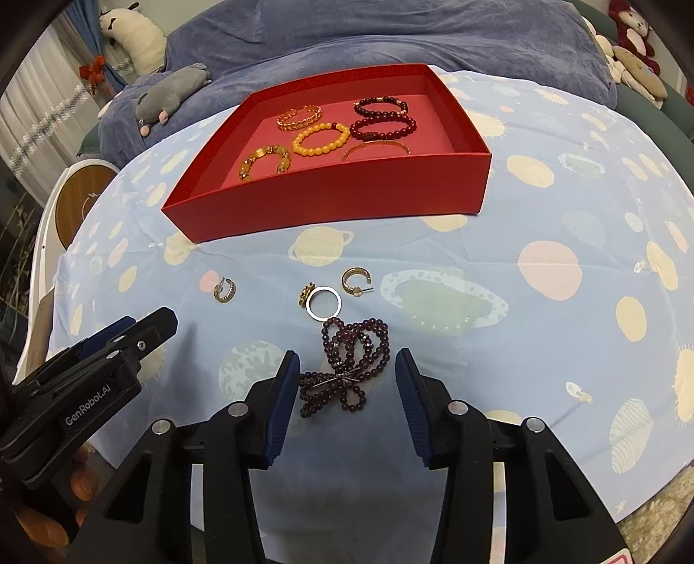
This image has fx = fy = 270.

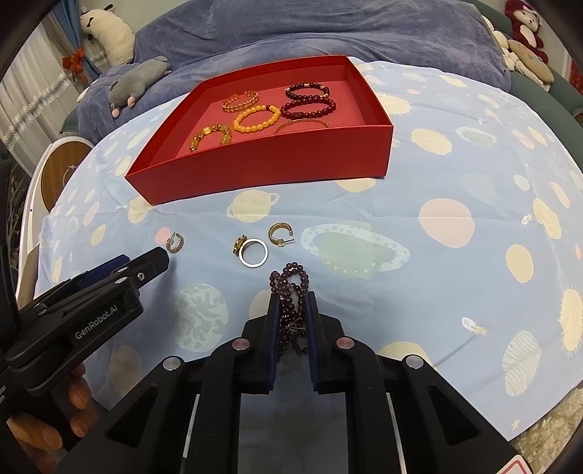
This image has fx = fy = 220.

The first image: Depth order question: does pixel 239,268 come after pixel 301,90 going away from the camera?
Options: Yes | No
No

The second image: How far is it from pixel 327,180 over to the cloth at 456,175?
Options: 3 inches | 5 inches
5 inches

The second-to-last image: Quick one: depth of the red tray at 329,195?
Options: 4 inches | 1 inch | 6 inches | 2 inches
6 inches

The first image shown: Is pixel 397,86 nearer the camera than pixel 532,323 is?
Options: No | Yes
No

